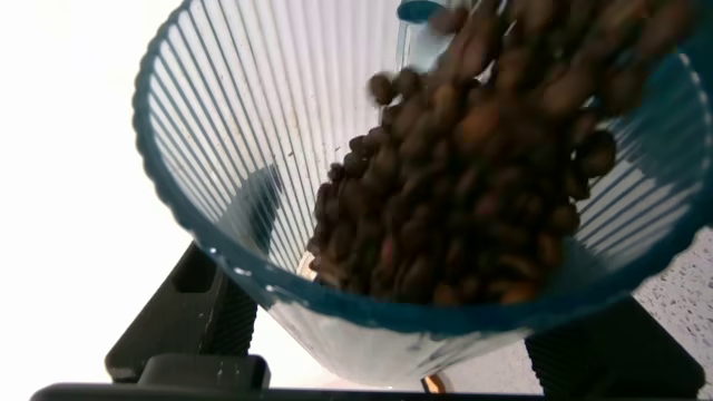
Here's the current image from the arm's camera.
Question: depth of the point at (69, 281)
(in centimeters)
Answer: Around 46.6 cm.

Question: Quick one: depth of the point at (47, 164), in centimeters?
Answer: Around 38.8 cm.

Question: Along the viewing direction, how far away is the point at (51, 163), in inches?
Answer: Around 15.3 in.

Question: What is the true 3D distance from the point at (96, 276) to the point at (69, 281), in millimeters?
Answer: Around 31 mm.

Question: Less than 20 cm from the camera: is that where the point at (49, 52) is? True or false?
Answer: False.

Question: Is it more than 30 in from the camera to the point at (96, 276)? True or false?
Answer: False.

